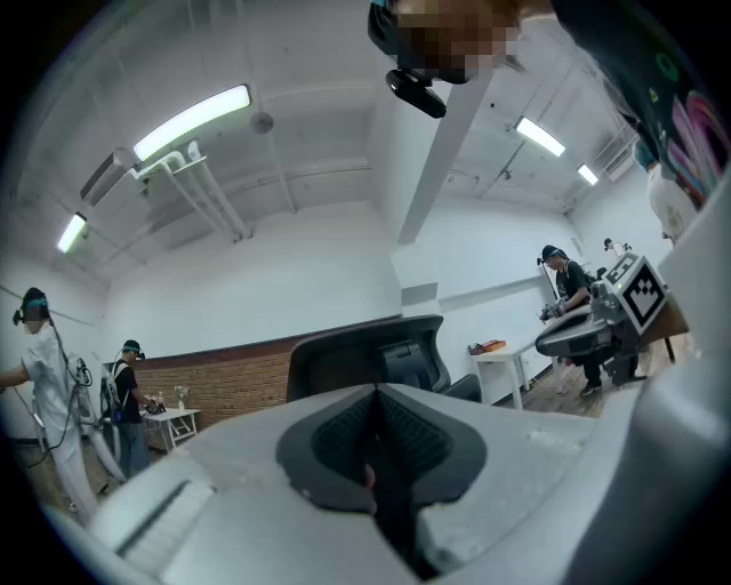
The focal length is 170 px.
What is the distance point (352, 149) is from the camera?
1583mm

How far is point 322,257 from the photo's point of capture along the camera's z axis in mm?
1911

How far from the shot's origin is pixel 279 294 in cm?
175.6

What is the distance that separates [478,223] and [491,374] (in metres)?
2.062

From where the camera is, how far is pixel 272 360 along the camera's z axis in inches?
61.03

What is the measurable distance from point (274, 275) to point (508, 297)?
296.7 centimetres

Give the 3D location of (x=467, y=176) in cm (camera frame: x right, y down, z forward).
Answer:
(138.8, -165.1, 196.3)

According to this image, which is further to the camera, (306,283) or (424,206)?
(306,283)

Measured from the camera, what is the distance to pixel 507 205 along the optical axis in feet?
8.027

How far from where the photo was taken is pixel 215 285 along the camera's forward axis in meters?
1.728

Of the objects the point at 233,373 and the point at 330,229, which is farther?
the point at 330,229

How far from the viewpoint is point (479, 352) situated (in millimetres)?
1621

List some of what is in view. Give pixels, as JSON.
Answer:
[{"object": "chair backrest", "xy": [367, 359]}]

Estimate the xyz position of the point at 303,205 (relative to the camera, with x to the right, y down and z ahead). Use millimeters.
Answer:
(-908, -1213, 2131)

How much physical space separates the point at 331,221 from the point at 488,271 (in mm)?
2125

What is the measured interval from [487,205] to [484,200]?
105 millimetres

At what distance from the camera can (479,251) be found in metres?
2.043
